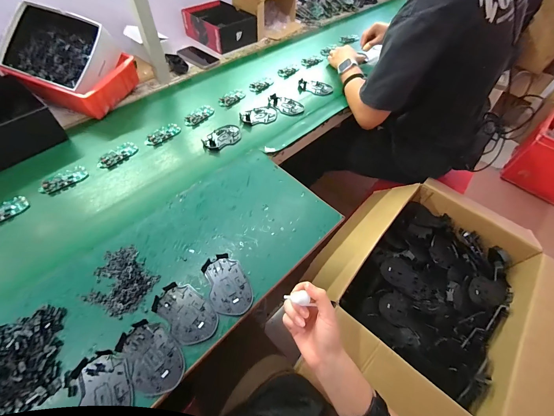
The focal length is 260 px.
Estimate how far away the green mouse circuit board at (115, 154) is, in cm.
66.4
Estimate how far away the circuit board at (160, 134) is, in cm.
71.7
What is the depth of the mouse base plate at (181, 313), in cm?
45.4
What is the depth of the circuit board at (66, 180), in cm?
60.7
